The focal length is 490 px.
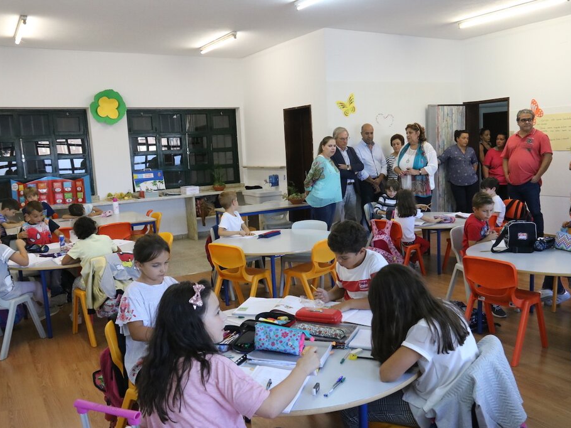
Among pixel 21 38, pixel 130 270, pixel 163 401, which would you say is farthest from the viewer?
pixel 21 38

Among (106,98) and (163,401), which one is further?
(106,98)

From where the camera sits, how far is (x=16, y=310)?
174 inches

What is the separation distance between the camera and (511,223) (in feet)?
11.9

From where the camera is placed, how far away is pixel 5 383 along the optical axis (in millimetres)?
3536

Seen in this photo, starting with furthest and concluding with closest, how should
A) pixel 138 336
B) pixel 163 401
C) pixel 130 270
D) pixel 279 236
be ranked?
pixel 279 236
pixel 130 270
pixel 138 336
pixel 163 401

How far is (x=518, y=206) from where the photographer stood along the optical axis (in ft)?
19.0

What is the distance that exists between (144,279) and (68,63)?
6398 mm

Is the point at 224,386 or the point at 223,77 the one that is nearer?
the point at 224,386

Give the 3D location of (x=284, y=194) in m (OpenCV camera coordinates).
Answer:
(-0.01, -0.30, 7.59)

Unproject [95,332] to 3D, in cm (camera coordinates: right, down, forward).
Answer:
(-172, 107, 444)

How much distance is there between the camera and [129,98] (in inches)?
322

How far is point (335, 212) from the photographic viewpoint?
21.6 ft

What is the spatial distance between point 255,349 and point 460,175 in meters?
6.16

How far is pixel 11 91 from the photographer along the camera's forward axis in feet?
24.2

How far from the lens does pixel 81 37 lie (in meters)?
6.91

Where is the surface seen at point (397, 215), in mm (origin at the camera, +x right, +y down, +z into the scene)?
(1197, 17, 5167)

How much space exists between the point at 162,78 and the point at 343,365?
7560 mm

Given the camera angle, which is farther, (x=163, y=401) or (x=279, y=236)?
(x=279, y=236)

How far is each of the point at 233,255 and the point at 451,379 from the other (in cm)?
247

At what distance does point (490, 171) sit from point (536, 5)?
2466 mm

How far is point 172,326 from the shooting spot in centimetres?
158

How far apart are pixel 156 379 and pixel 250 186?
7.33m
